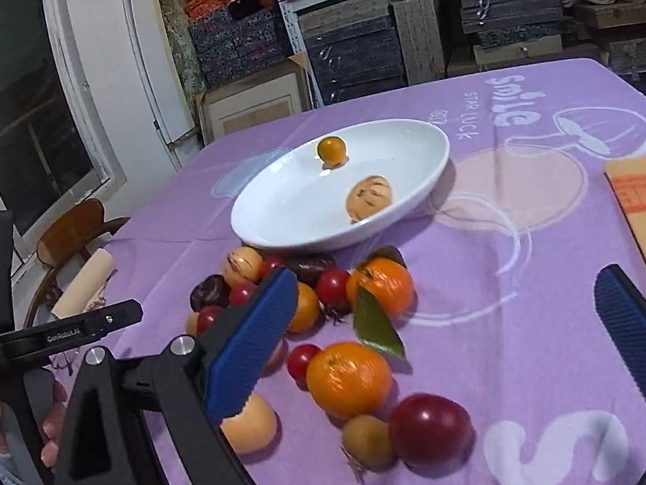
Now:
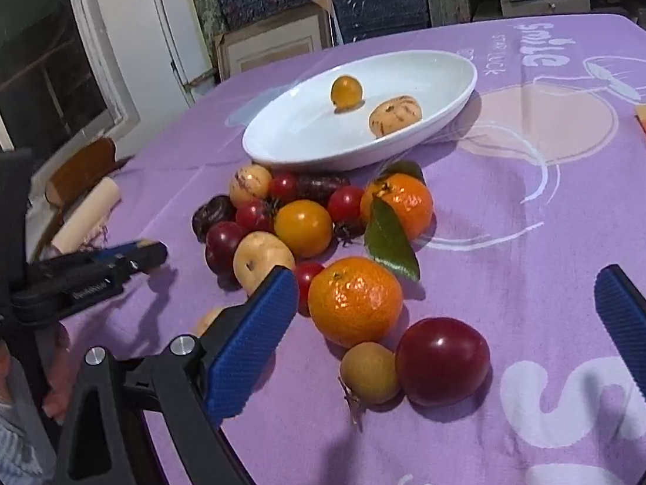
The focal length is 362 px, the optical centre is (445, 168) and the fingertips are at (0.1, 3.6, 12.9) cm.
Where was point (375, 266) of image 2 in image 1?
[364, 348]
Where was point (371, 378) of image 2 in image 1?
[369, 447]
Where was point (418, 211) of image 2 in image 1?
[399, 293]
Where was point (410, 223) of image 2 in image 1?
[392, 305]
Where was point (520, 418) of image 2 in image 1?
[502, 470]
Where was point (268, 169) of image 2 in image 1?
[258, 252]
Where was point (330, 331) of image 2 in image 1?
[329, 406]
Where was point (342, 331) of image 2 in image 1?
[339, 407]
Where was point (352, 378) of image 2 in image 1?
[352, 448]
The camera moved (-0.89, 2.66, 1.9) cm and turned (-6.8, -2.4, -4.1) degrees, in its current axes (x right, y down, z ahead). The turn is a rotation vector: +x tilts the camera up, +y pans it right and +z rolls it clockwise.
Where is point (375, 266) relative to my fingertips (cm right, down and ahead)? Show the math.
In image 1: (364, 348)
Lens distortion: too large to triangulate
Depth by eye ≈ 17.3 cm
Right of the camera ≈ -3.5 cm
Down from the camera ≈ 4.9 cm
From the fingertips = (right, down, depth) − fingertips = (-3.5, 4.9, 17.3) − (0.1, 3.6, 12.9) = (-3.6, 1.3, 4.4) cm
Between the fingers? no
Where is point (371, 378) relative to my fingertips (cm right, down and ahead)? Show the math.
In image 1: (369, 447)
Lens distortion: too large to triangulate
Depth by eye ≈ 13.5 cm
Right of the camera ≈ -3.2 cm
Down from the camera ≈ 9.1 cm
From the fingertips = (right, down, depth) − fingertips = (-3.2, 9.1, 13.5) − (0.1, 3.6, 12.9) = (-3.3, 5.5, 0.6) cm
Between the fingers? no
